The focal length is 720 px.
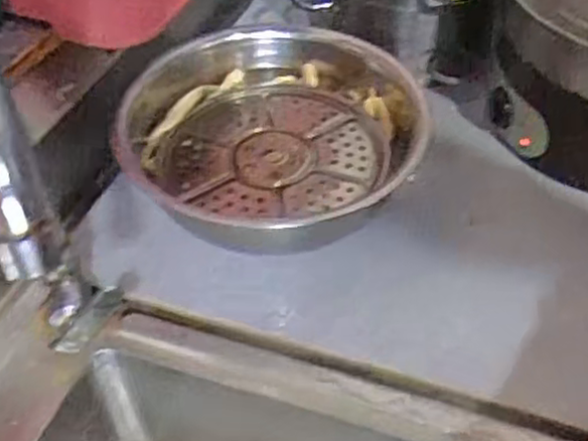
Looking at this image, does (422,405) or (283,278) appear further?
(283,278)

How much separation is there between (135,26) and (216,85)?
11.7cm

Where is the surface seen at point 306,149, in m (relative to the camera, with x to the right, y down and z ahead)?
(0.011, -0.060, 0.609)

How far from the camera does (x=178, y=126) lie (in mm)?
627

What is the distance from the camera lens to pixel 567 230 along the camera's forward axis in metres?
0.601

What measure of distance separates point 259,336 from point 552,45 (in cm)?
32.3

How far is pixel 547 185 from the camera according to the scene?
643 mm

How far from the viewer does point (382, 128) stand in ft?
2.043

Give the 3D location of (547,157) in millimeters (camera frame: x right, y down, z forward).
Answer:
(229, -57, 643)

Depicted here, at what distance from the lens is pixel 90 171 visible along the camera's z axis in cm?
61.8

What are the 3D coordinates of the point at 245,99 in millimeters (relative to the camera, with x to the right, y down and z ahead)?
(-45, -111, 660)

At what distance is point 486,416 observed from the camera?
0.497m

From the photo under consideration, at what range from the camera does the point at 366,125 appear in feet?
2.065

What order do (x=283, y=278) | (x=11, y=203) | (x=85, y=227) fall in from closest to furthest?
(x=11, y=203), (x=283, y=278), (x=85, y=227)

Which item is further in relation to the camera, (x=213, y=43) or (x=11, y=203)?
(x=213, y=43)

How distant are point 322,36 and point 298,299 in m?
0.268

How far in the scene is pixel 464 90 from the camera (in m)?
0.722

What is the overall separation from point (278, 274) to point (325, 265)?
0.038 metres

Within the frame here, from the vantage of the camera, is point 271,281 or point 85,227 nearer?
point 271,281

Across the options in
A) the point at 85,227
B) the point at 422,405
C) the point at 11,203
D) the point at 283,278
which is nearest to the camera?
the point at 11,203

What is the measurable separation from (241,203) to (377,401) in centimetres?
18.2

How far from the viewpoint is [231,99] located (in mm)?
660

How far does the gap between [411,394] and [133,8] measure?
1.184 ft
